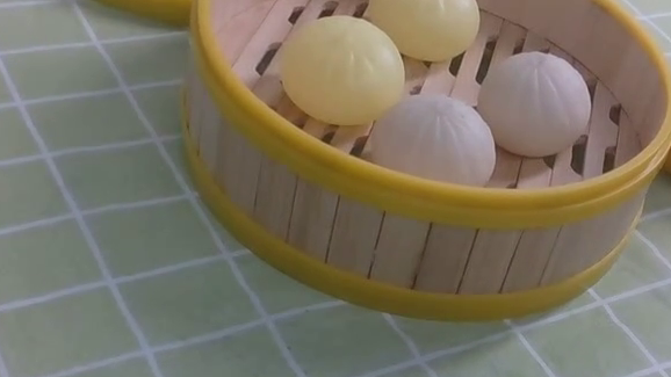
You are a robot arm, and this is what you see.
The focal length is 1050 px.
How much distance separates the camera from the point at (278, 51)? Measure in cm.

50.3

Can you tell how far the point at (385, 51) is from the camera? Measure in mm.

469

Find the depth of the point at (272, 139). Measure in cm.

40.0

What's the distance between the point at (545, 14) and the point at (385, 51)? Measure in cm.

12.9

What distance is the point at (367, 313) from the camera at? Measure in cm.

41.9

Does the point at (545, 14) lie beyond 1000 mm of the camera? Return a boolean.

False

